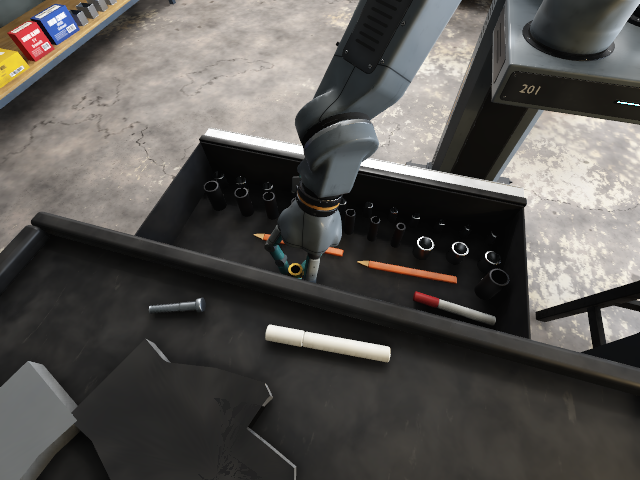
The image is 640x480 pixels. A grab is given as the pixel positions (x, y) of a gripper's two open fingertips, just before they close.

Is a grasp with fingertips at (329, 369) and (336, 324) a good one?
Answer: Yes

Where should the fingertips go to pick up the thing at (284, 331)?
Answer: [[324, 363], [329, 327]]

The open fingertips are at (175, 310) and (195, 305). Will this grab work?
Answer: No

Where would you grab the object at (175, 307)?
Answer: [[175, 322], [179, 295]]

